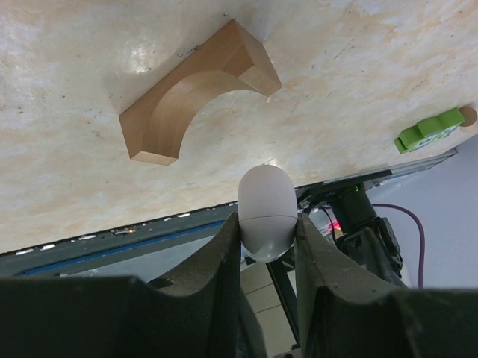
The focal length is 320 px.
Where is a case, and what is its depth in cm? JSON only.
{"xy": [268, 199], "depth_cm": 12.8}
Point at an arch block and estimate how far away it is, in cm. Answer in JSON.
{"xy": [198, 89], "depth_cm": 15.0}
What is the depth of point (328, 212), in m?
0.552
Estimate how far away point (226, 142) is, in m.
0.231
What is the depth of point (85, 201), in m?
0.231
